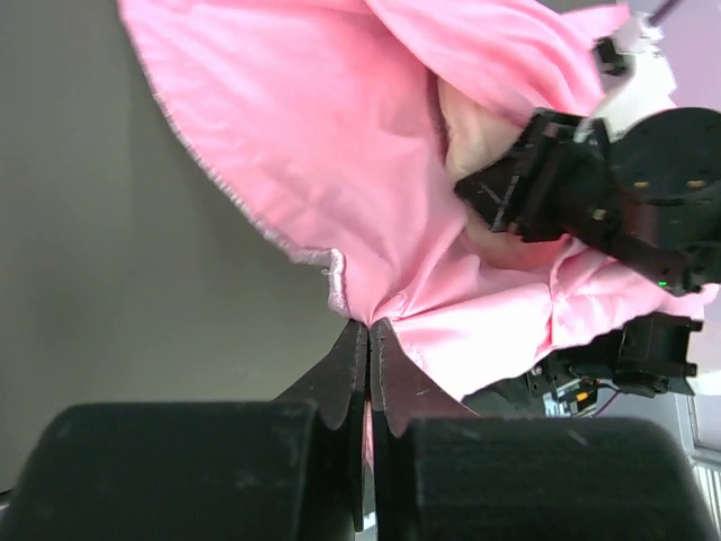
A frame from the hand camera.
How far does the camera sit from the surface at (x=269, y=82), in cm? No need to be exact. ~35cm.
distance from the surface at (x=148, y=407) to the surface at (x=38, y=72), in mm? ~359mm.
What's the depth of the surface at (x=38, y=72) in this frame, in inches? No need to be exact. ~12in.
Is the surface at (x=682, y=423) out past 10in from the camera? Yes.
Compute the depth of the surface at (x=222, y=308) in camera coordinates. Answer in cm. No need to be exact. ~35cm.
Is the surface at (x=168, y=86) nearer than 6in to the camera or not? No.
